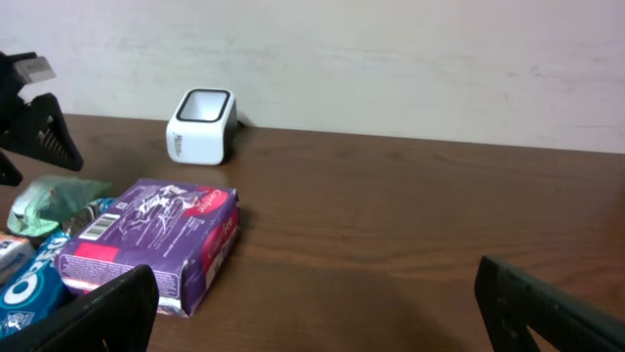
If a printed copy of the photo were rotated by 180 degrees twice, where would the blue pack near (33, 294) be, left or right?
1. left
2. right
1.
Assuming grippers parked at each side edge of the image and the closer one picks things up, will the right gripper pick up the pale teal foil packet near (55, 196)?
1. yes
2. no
2.
